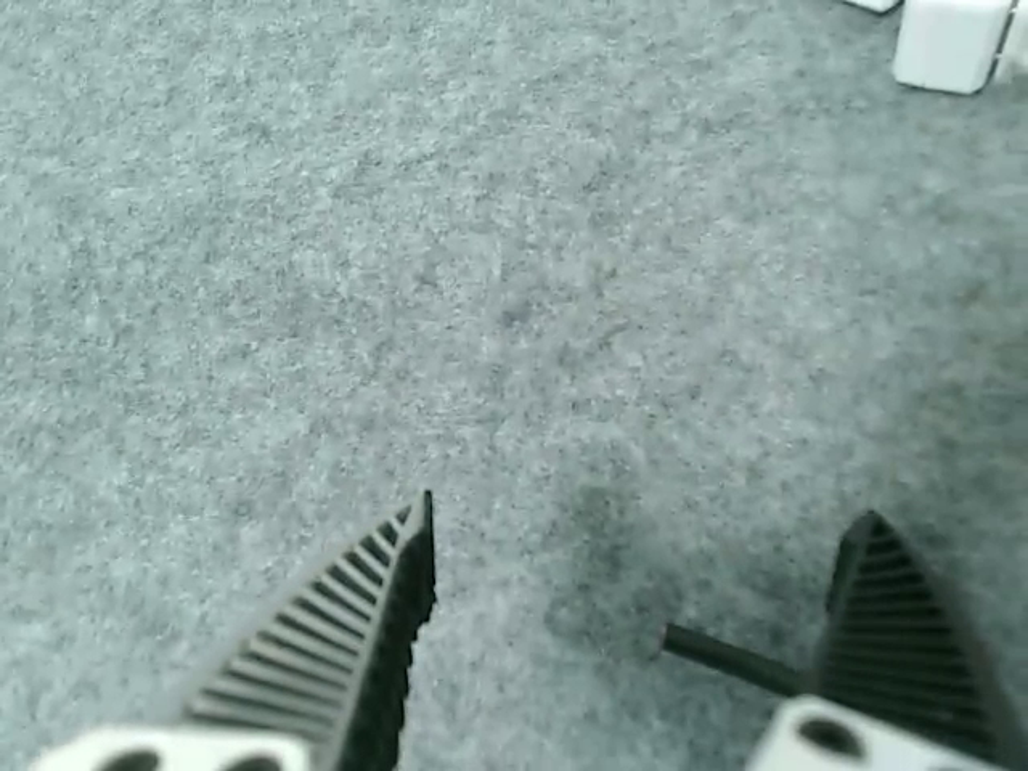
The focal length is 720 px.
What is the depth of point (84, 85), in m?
0.204
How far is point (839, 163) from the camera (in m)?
0.152
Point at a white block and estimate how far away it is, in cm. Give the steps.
Pixel: (948, 32)
Edges: (899, 34), (997, 49)
Span in pixels = sqrt((997 - 899)^2 + (49 - 34)^2) = 99 px
Physical span: about 1.9 cm
Depth = focal length * physical span / span in pixels = 720 * 1.9 / 99 = 13.8 cm
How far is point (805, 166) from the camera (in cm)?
15.3
